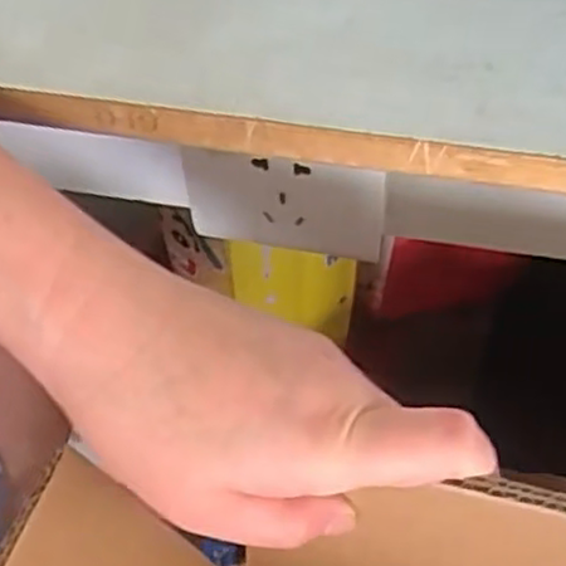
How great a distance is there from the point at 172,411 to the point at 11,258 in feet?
0.20

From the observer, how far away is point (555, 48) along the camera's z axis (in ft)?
0.89

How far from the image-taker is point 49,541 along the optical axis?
262 millimetres

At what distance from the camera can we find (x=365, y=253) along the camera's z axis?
382 mm

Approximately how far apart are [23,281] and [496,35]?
164 millimetres

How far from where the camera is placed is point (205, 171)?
14.32 inches

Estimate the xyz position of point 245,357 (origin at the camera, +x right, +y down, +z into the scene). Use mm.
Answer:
(-10, 21, 241)

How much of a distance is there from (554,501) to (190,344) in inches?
4.40

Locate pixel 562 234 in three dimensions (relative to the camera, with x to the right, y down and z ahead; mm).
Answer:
(121, -21, 369)

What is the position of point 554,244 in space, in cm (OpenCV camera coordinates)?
(11.9, -1.7, 37.6)

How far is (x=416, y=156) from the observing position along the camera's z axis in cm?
25.8

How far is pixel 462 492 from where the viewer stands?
0.25m

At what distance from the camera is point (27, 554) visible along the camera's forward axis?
0.26 meters

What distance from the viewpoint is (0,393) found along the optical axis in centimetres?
47.8

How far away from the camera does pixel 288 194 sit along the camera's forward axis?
360 millimetres
